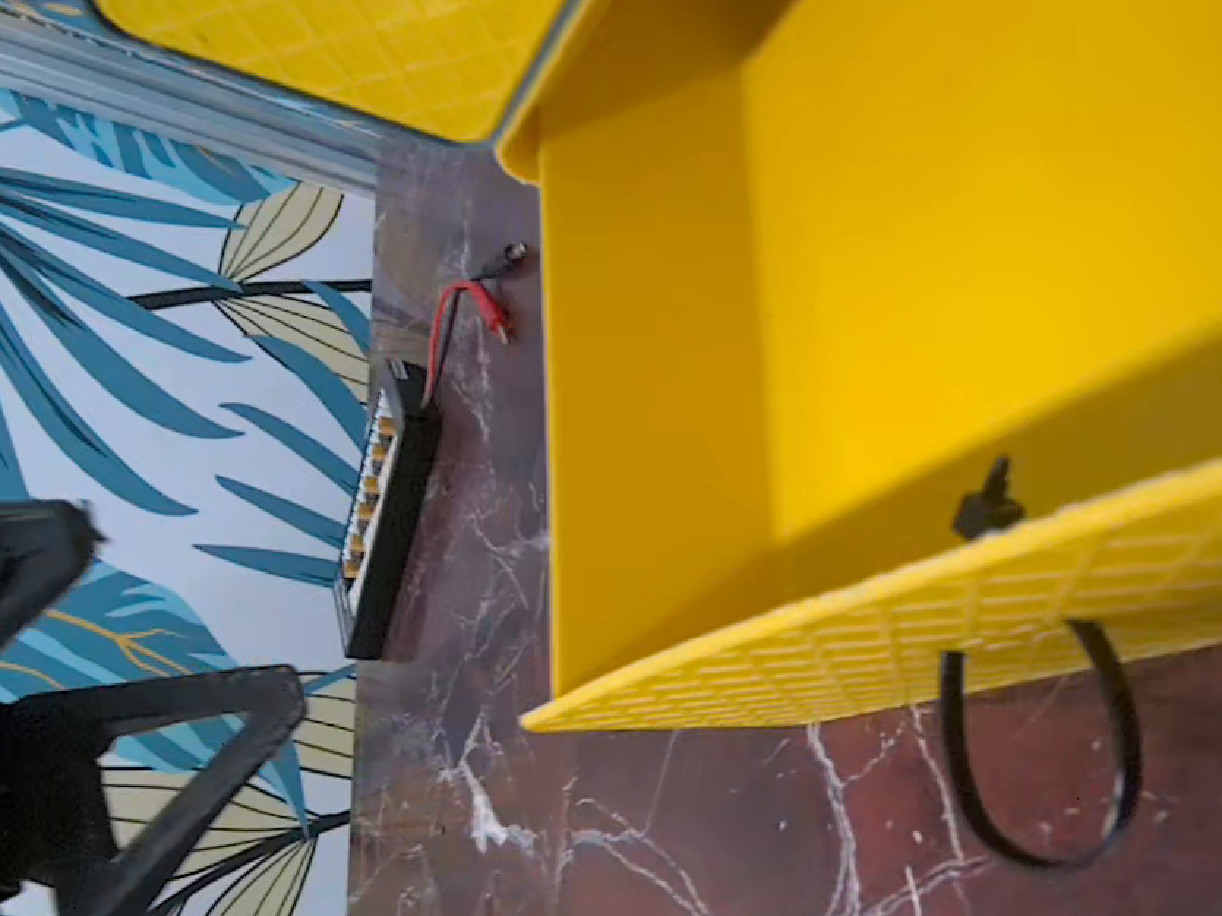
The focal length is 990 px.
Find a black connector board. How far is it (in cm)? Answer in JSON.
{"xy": [403, 422], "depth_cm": 49.0}
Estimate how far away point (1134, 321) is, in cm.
15.6
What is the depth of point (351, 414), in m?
0.72
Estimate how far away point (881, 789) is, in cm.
20.3
